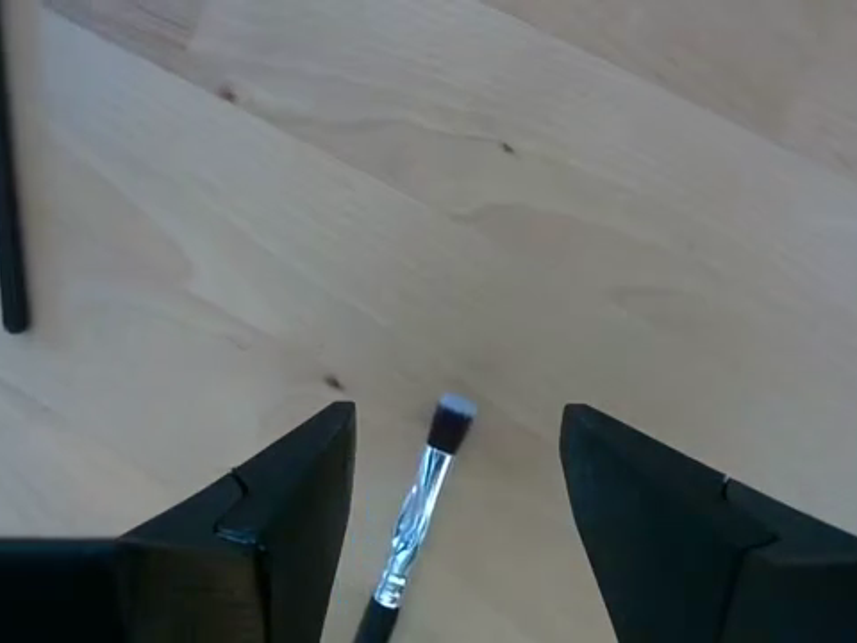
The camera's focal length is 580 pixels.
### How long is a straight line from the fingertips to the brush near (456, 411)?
It's 0.030 m.

